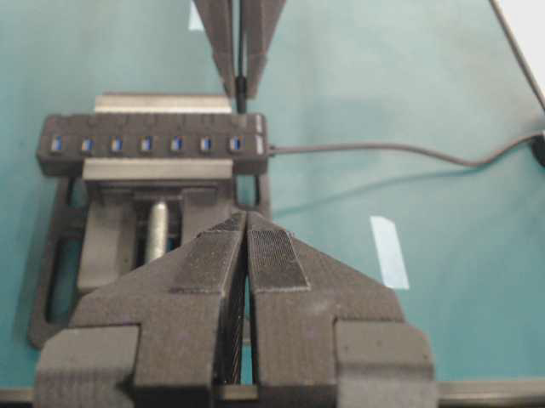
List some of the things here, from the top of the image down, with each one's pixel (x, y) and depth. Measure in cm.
- white tape piece: [195, 23]; 54.9 cm
- white tape piece: [386, 238]; 41.0 cm

